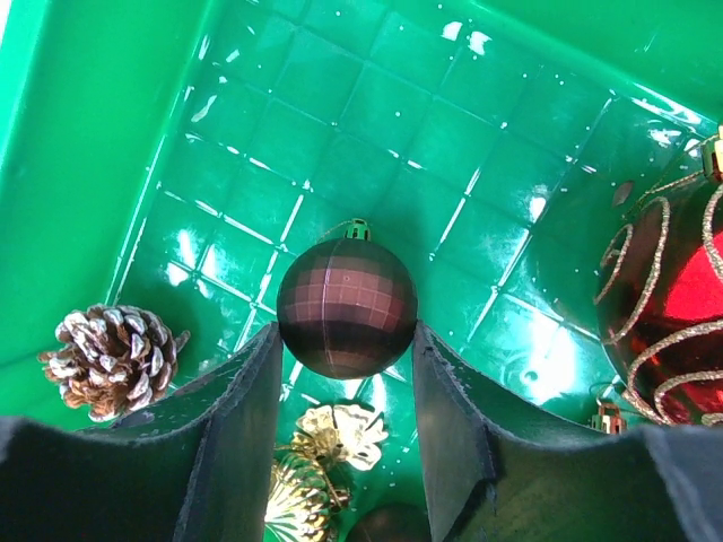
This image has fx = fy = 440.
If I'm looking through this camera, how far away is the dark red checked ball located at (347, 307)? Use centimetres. Its depth is about 12.9 cm.
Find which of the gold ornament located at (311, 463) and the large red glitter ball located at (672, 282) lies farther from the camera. The gold ornament is deeper.
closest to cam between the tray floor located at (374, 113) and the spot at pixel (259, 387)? The spot at pixel (259, 387) is closer.
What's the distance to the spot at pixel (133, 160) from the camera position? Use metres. Roughly 0.165 m.
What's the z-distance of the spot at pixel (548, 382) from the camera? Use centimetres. Estimated at 17.1 cm.
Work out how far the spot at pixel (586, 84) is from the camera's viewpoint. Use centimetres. Depth: 15.0 cm.
